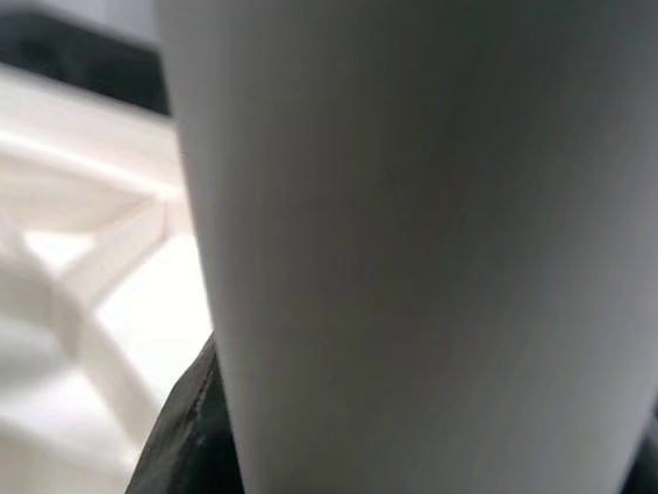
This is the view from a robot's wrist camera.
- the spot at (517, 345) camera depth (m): 0.053
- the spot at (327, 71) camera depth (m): 0.045
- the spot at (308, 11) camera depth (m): 0.045
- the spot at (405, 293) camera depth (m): 0.051
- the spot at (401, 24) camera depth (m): 0.043
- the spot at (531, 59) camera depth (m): 0.042
